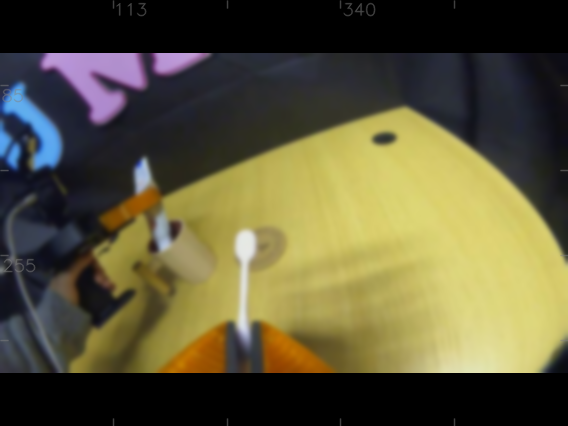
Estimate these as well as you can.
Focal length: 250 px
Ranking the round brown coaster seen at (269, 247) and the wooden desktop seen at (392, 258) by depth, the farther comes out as the round brown coaster.
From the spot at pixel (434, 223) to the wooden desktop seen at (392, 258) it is 8.5 centimetres.
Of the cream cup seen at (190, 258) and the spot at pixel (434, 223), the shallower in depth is the spot at pixel (434, 223).
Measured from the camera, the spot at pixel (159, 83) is 40.7 centimetres away.
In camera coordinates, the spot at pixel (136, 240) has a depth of 54.9 centimetres.
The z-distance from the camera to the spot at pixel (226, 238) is 43.6 centimetres.
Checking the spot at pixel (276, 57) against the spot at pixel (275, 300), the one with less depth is the spot at pixel (275, 300).
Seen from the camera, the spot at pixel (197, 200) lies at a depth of 58.6 centimetres.
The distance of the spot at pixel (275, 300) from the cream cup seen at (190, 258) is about 14.5 centimetres.
